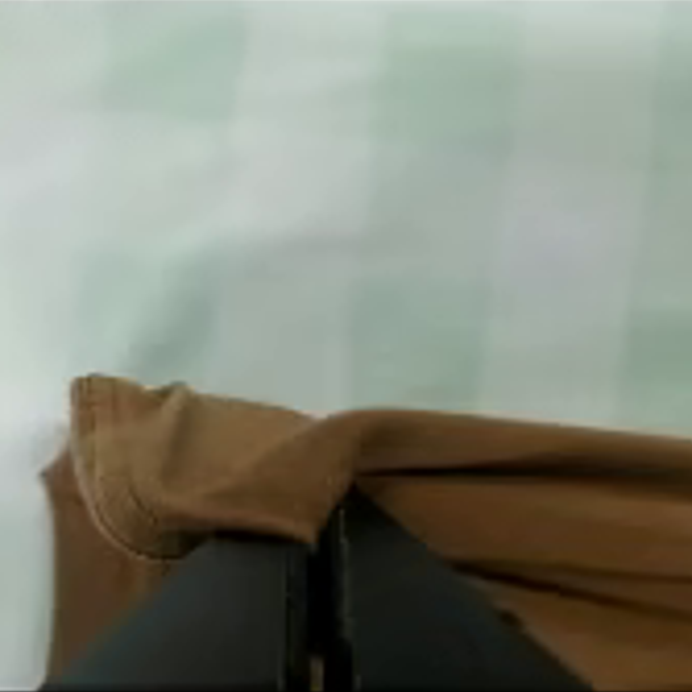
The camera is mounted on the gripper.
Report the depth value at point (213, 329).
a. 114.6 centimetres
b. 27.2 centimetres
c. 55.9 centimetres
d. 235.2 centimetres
b
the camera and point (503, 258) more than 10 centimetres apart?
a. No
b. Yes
b
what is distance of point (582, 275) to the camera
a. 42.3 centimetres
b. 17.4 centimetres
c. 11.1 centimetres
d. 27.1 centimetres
d
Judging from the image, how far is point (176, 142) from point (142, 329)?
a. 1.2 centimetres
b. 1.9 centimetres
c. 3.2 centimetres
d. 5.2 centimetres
d
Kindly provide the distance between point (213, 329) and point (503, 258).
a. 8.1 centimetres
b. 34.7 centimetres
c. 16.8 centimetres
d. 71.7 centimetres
a
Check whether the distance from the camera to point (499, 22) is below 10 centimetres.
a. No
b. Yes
a
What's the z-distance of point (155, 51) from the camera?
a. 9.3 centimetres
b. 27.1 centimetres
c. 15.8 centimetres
b
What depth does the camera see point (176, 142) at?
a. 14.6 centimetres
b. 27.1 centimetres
b
